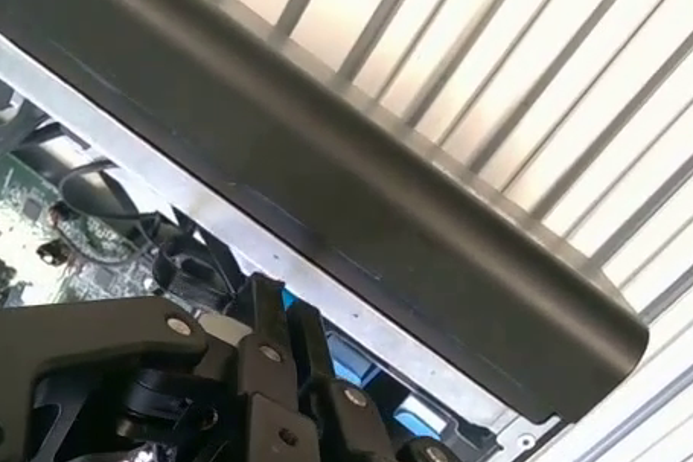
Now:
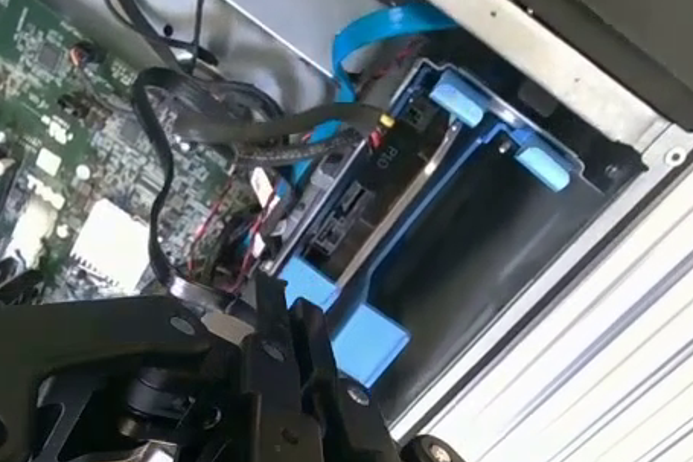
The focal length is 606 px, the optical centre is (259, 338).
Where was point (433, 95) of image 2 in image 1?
hidden
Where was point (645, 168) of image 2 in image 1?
[500, 447]
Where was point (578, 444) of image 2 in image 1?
out of view
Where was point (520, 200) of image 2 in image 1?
hidden
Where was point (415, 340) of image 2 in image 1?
out of view
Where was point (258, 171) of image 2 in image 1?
hidden
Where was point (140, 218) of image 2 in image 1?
hidden
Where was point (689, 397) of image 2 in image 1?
out of view
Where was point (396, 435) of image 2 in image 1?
out of view
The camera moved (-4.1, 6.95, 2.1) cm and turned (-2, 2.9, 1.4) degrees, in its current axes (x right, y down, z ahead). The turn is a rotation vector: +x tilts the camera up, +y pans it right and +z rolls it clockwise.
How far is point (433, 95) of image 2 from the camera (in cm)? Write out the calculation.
In image 1: hidden, so can't triangulate
Depth ≈ 17.1 cm
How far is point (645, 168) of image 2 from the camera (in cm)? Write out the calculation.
In image 1: (500, 447)
Lens distortion: small
Corrected for the turn = (500, 447) rotated by (2, -2.9, -1.4) degrees = (466, 418)
Disparity in y = 418 - 168 = 250 px
Pixels from centre = 418 - 338 = 80 px
Depth = (focal length × move down - pixels from centre × move ahead) / disparity = (606 × 6.95 - 80 × 2.1) / 250 = (4211.7 - 168) / 250 = 4043.7 / 250 = 16.2 cm
